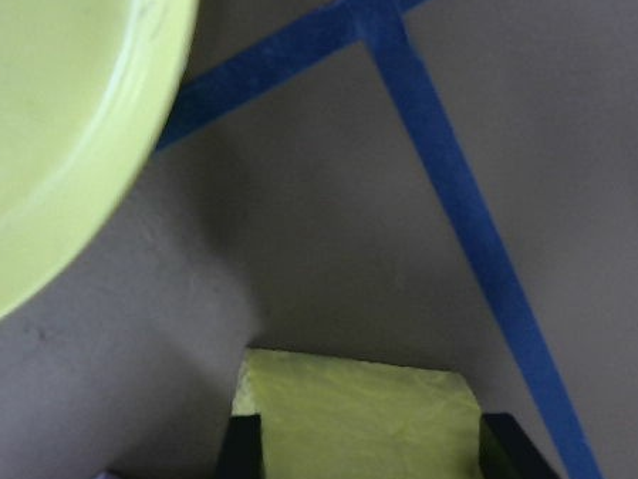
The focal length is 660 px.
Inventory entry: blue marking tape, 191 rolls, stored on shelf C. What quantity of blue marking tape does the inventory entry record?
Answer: The inventory entry records 191 rolls of blue marking tape.
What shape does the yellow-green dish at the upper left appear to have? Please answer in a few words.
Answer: Round, with a curved rim
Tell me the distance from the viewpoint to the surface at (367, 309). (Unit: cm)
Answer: Maybe 17.0 cm.
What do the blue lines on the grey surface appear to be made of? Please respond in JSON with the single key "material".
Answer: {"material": "adhesive tape"}
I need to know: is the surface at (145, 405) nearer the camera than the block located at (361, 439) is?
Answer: no
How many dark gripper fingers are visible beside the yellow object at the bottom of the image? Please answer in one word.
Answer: Two
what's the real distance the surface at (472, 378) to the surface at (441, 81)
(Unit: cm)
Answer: 8.6 cm or so.
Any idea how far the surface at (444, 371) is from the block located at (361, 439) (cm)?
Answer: 5.1 cm
